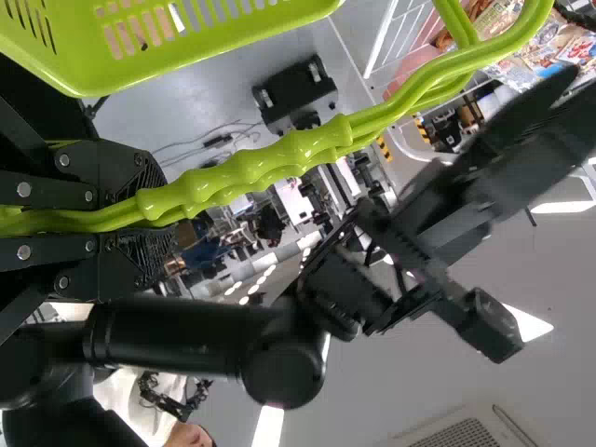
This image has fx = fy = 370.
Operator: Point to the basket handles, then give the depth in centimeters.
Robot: (x=298, y=150), 15 centimeters
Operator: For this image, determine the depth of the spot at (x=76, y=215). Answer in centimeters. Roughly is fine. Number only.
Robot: 15
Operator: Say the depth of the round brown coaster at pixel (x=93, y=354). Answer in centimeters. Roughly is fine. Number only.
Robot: no round brown coaster visible
